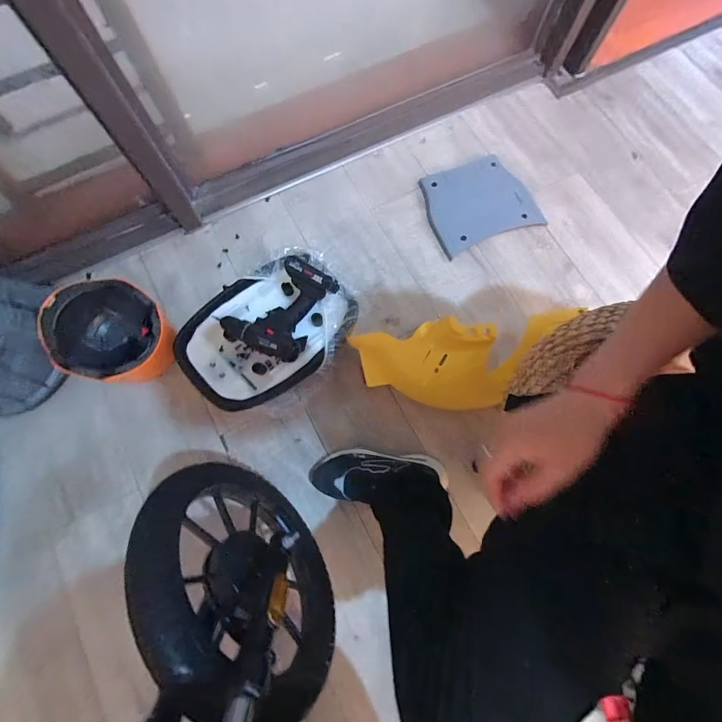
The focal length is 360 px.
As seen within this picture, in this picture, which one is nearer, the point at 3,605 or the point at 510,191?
the point at 3,605

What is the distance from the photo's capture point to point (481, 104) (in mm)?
1092

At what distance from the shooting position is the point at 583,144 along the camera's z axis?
3.549 feet

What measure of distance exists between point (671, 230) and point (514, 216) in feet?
1.338

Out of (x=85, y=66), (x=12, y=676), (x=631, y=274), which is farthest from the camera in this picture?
(x=631, y=274)

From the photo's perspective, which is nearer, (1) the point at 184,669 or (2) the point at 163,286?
(1) the point at 184,669

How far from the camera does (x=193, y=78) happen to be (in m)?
1.624

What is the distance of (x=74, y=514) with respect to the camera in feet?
2.505

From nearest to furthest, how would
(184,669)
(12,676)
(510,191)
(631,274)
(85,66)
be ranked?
(184,669) < (85,66) < (12,676) < (631,274) < (510,191)

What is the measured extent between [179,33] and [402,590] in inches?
80.16

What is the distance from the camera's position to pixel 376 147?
1024 mm

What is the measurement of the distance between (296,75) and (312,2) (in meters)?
0.351

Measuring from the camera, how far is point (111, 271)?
89.7 cm

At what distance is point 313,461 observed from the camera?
80.4 cm

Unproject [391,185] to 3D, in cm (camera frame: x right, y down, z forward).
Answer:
(8.8, -49.8, 101.2)

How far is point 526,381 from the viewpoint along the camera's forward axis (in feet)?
1.898

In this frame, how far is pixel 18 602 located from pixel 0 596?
3.7 cm

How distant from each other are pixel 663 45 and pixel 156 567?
1.953 m

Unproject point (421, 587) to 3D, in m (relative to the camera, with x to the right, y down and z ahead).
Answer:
(0.086, 0.325, 0.509)

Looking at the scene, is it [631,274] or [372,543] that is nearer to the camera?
[372,543]

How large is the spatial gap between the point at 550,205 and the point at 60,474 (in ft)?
4.604

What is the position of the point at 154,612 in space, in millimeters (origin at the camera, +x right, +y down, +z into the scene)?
(-249, 304, 430)

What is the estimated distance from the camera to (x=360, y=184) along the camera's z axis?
0.998 meters
